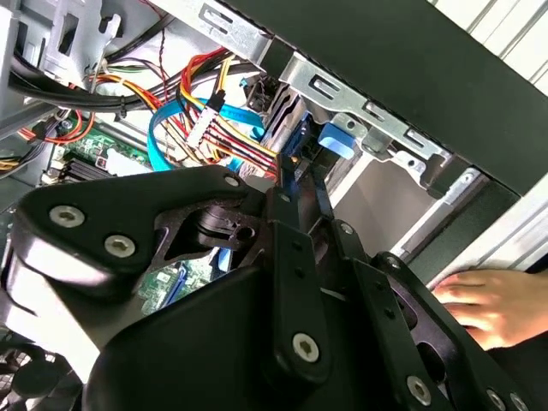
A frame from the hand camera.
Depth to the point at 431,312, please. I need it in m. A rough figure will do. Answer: around 0.10m
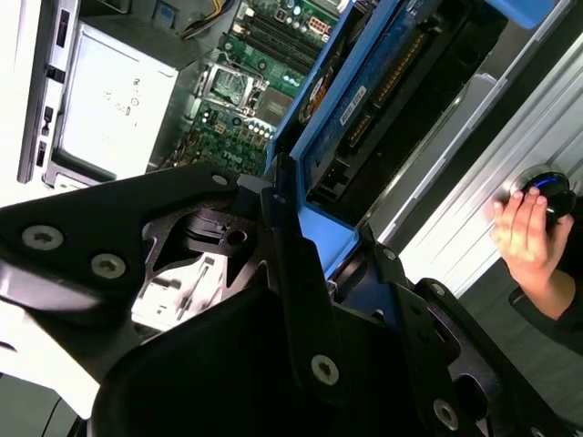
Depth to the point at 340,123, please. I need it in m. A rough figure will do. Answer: around 0.14m
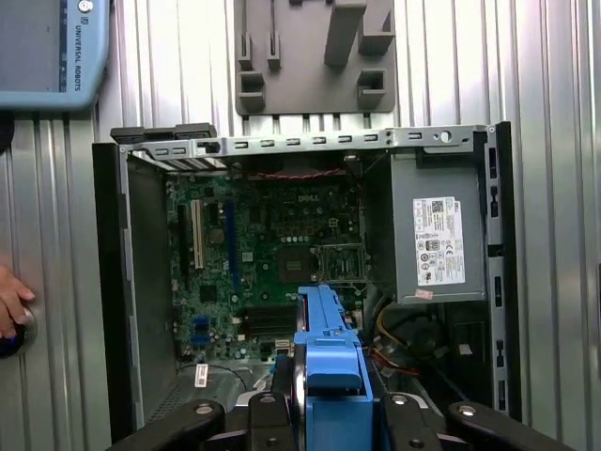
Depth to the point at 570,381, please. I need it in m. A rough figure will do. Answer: around 0.49m
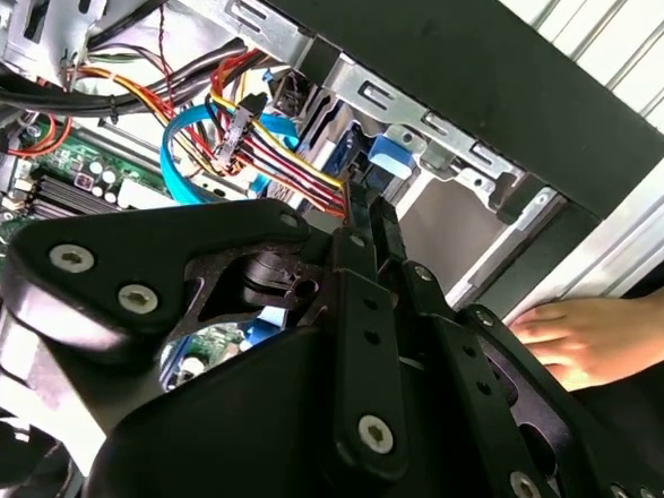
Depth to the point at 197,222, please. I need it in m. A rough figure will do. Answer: around 0.09m
